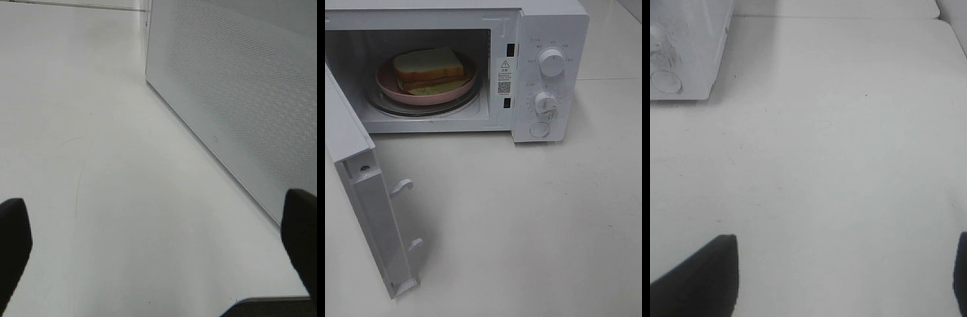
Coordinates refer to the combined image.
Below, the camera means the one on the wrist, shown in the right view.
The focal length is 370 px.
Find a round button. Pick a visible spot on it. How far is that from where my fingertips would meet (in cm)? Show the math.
Where the fingertips would meet: pixel (848, 260), depth: about 12.0 cm
Round button: pixel (663, 79), depth: about 47.2 cm
Forward = object depth - fingertip depth = 47.2 - 12.0 = 35.2 cm
Right of the fingertips: about -23.2 cm
Down from the fingertips: about -13.7 cm
Total distance = sqrt(forward^2 + right^2 + down^2) = sqrt(35.2^2 + (-23.2)^2 + (-13.7)^2) = 44.3 cm
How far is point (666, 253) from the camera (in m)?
0.377
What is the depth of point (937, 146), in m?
0.494
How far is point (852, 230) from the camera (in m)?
0.403
